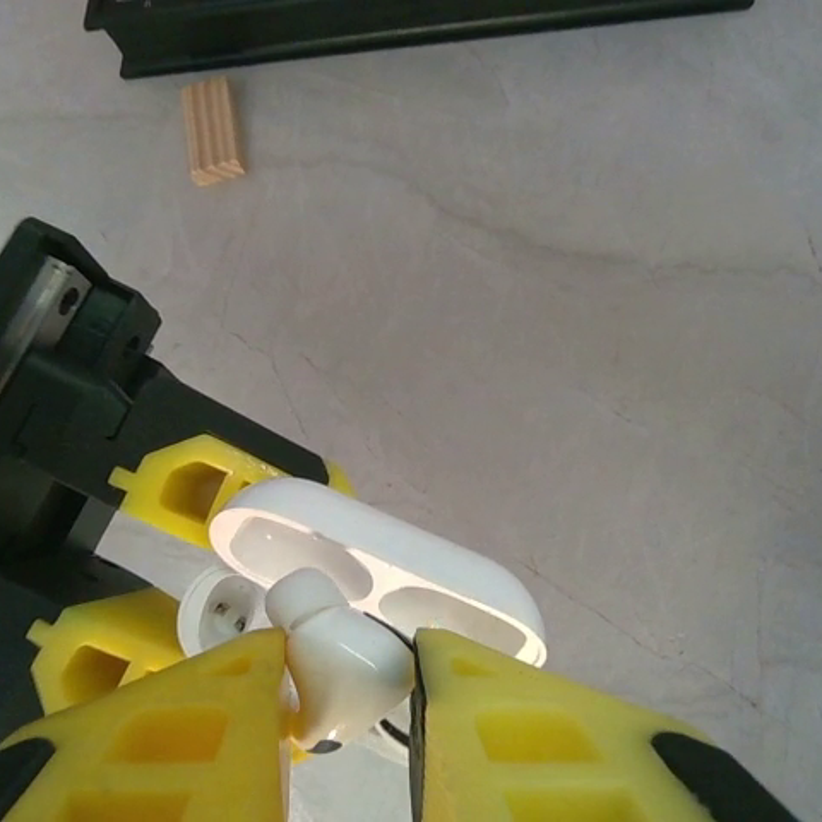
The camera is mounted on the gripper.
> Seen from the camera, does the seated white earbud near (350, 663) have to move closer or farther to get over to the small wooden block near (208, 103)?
farther
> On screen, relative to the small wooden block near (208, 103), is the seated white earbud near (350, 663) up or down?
down
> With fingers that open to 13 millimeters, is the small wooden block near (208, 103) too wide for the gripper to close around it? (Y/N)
Y
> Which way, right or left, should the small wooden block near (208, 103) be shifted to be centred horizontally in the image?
right
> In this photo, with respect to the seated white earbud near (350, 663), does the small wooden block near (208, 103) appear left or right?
left
